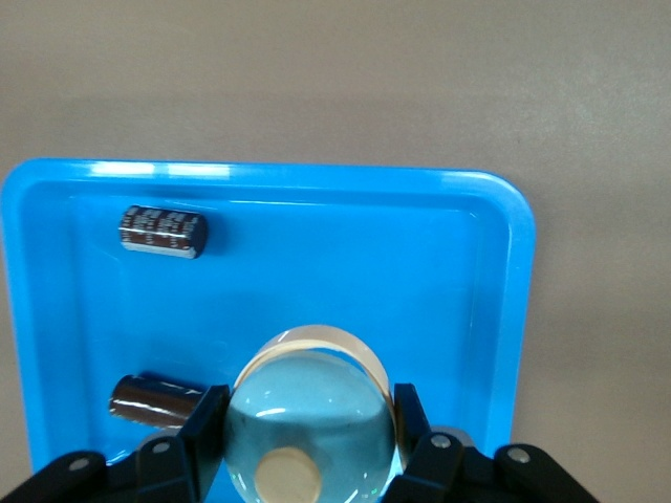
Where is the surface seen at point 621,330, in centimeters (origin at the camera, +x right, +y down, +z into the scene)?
(17.9, 4.9, 25.4)

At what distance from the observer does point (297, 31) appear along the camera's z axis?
24.6 centimetres

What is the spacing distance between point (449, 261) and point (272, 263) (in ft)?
0.379

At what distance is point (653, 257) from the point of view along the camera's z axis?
0.243 m

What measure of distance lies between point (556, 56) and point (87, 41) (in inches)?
11.53

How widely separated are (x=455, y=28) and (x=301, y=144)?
0.113 metres

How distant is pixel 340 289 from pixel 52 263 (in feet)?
0.673

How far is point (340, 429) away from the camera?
0.121m

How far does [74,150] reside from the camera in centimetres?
28.0

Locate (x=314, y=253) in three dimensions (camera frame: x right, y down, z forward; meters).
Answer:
(-0.016, 0.000, 0.267)

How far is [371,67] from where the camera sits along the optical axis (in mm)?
244

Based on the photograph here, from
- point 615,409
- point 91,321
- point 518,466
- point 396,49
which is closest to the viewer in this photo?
point 518,466

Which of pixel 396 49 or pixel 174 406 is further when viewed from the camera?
pixel 174 406

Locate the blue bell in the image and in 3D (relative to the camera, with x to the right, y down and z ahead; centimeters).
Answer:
(311,414), at (-0.8, 4.8, 12.1)

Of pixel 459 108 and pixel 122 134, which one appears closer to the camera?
pixel 459 108

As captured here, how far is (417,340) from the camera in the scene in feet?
0.881

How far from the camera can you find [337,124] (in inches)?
9.97

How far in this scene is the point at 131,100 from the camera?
0.268 metres
